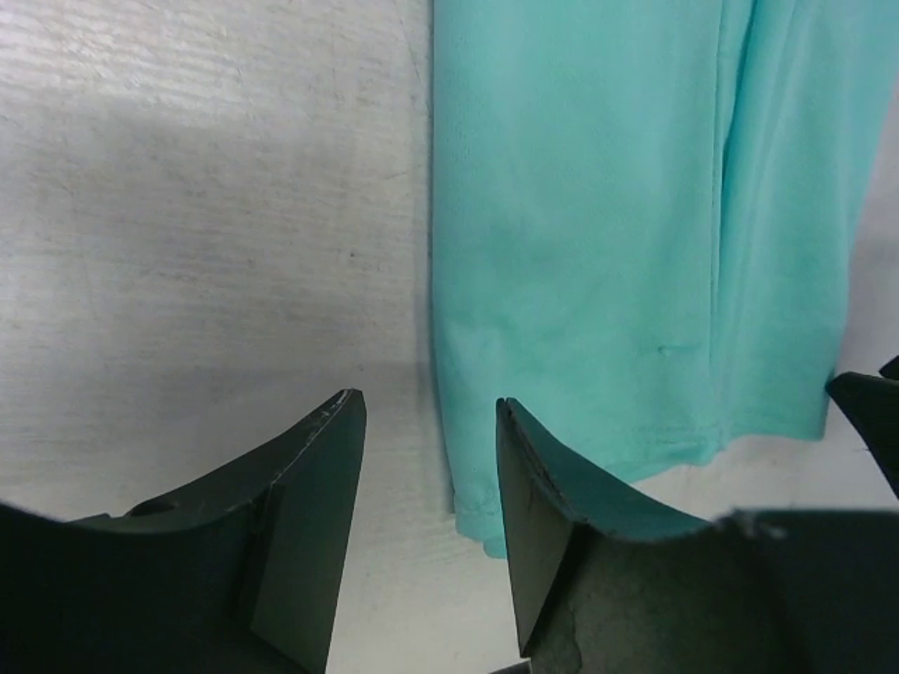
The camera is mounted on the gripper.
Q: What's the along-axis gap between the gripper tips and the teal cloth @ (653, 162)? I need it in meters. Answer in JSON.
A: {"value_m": 0.087}
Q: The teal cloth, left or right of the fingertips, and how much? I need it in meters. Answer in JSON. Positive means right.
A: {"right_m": 0.074}
